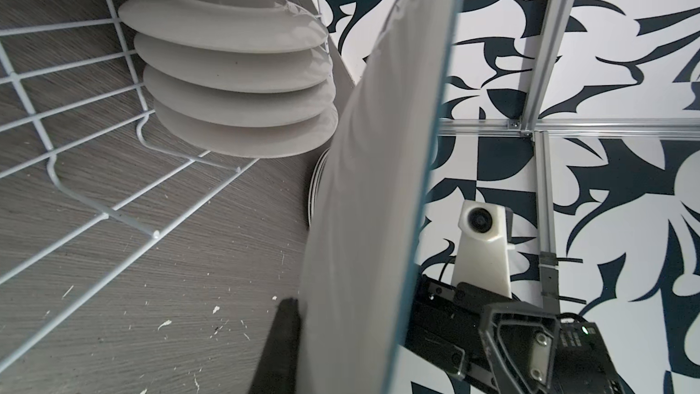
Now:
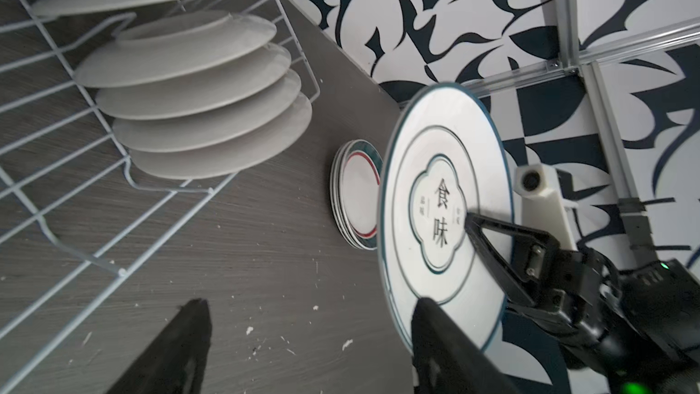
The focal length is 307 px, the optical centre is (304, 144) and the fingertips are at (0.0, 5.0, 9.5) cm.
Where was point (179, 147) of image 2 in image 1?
[211, 119]
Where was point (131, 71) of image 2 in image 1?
[181, 29]
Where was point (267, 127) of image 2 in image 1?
[296, 126]
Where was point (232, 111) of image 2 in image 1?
[268, 100]
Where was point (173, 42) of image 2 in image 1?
[228, 14]
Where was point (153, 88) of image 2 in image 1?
[199, 54]
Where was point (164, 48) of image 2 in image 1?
[218, 18]
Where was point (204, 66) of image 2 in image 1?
[255, 49]
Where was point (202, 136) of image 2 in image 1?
[235, 116]
